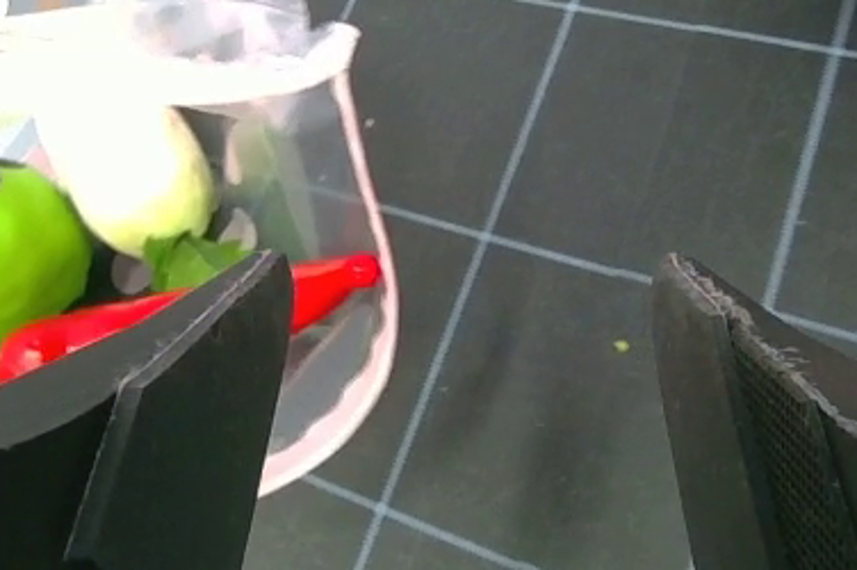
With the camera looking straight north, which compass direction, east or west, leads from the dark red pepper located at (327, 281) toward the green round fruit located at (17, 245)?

west

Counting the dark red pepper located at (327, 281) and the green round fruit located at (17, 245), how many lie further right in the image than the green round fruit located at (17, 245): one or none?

one

